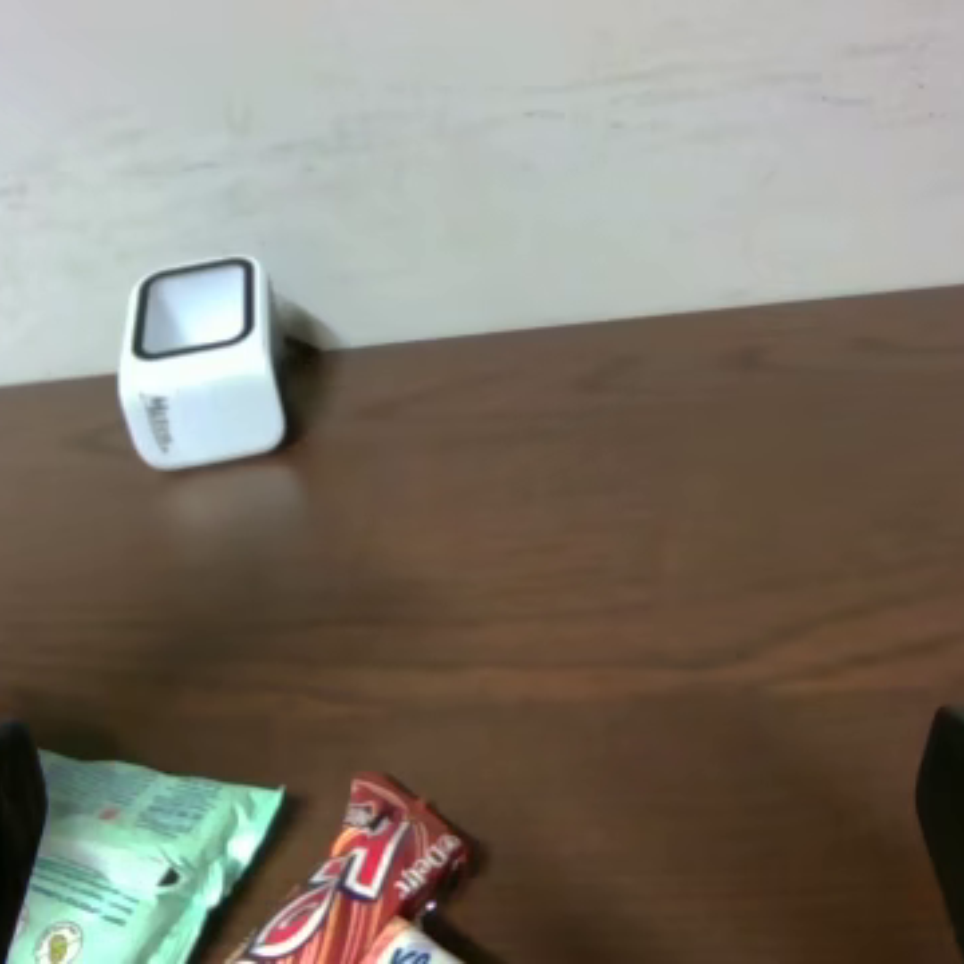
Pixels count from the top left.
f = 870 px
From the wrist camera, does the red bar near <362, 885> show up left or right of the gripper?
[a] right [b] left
b
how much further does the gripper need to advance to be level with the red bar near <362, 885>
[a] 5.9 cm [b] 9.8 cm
b
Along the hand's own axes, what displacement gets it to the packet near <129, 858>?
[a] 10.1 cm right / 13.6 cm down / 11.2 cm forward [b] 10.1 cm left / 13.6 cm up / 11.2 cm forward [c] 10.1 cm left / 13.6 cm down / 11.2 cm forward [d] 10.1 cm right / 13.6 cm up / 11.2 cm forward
c
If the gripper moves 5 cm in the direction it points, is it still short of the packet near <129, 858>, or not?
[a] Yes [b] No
a
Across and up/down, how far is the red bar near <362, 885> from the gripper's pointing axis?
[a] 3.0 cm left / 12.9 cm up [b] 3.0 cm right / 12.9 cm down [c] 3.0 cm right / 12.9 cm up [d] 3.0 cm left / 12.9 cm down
d
